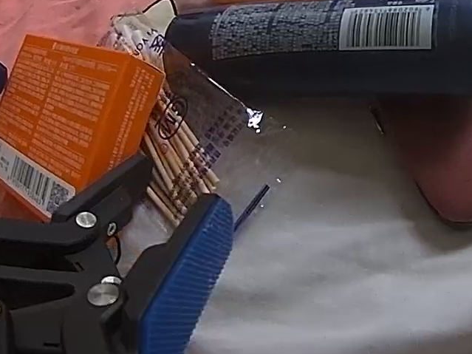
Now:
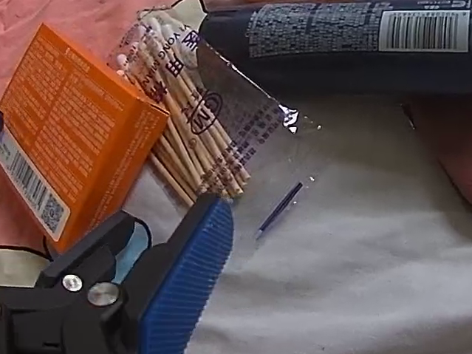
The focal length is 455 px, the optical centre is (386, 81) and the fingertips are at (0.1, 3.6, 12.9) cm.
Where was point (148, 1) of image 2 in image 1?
[122, 6]
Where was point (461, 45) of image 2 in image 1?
[423, 42]
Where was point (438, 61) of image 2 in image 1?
[405, 60]
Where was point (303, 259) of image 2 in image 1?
[269, 269]
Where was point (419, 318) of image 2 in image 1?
[384, 334]
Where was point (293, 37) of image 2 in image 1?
[254, 37]
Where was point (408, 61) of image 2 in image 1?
[374, 61]
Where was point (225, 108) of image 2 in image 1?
[192, 110]
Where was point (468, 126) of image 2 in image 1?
[439, 129]
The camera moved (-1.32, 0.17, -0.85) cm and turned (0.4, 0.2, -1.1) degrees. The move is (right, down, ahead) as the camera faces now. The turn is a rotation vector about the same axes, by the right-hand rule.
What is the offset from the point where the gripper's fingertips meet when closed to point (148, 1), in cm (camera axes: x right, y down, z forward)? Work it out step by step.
In image 1: (122, 6)
Lens distortion: too large to triangulate
Estimated depth ≈ 23.5 cm
Right of the camera ≈ -13.8 cm
Down from the camera ≈ -4.7 cm
From the fingertips = (right, down, depth) - fingertips = (-13.8, -4.7, 23.5) - (0.1, 3.6, 12.9) = (-13.9, -8.3, 10.6) cm
Would closing now pinch that exact spot? no
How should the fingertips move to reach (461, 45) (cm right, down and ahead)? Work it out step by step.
In image 1: (423, 42)
Lens distortion: small
Corrected for the turn = (423, 42) rotated by (-0.4, -0.2, 1.1) degrees = (422, 46)
Parallax in x = 422 - 461 = -39 px
Pixels from centre = 422 - 386 = 36 px
Depth = (focal length * move right - pixels from centre * move ahead) / parallax = (455 * (-1.32) - 36 * (-0.85)) / (-39) = (-600.6 - (-30.6)) / (-39) = -570 / (-39) = 14.6 cm
Right of the camera = (x - centre x) * depth / focal length = (461 - 386) * 14.6 / 455 = 2.4 cm
Down from the camera = (y - centre y) * depth / focal length = (45 - 81) * 14.6 / 455 = -1.2 cm
From the fingertips = (right, down, depth) - fingertips = (2.4, -1.2, 14.6) - (0.1, 3.6, 12.9) = (2.3, -4.8, 1.7) cm
Would closing now pinch that exact spot? no
